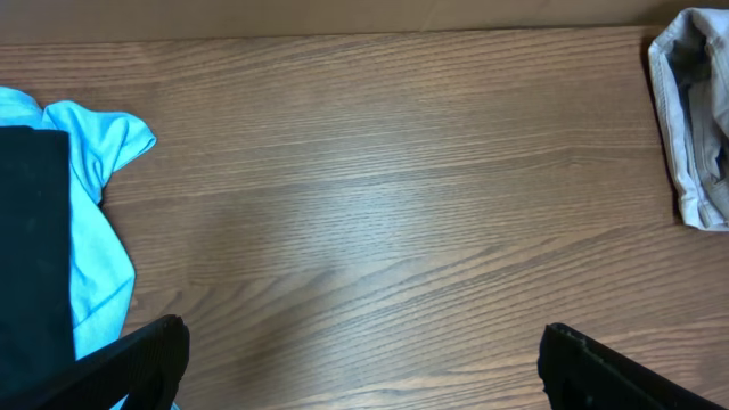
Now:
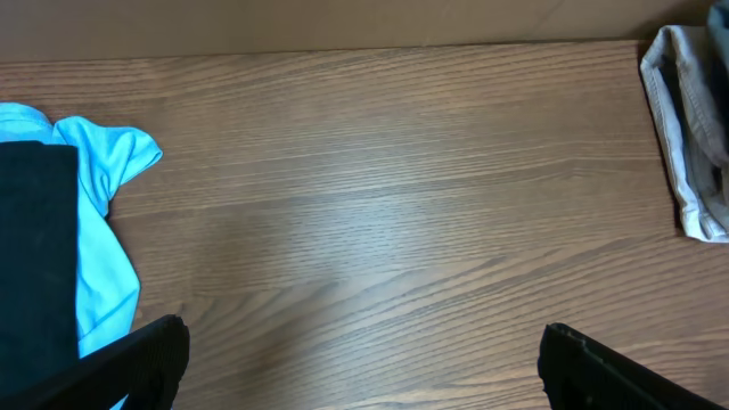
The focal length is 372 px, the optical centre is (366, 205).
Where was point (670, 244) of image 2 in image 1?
[667, 232]
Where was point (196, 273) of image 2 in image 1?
[192, 261]
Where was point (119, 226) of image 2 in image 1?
[112, 213]
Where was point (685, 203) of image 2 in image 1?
[684, 191]
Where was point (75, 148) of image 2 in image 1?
[66, 134]
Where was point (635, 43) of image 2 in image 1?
[637, 29]
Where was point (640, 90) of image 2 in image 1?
[641, 77]
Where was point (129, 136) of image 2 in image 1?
[122, 121]
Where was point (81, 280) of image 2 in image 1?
[75, 268]
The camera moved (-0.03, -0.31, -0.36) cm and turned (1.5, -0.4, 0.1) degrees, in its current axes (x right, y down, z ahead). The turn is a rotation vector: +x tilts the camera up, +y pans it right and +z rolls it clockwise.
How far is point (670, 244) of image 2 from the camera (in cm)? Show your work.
Match in image 1: (667, 232)
Lens distortion: small
Without the rotation = (667, 232) rotated by (-1.5, 0.4, -0.1) degrees = (672, 241)
Shift in y = 241 - 244 = -3 px, too small to triangulate
Depth by eye: about 44.8 cm
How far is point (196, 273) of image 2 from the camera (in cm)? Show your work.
Match in image 1: (192, 261)
Lens distortion: small
Without the rotation = (192, 261) rotated by (-1.5, 0.4, -0.1) degrees = (195, 271)
Shift in y = 271 - 273 = -2 px, too small to triangulate
Depth by eye: about 36.1 cm
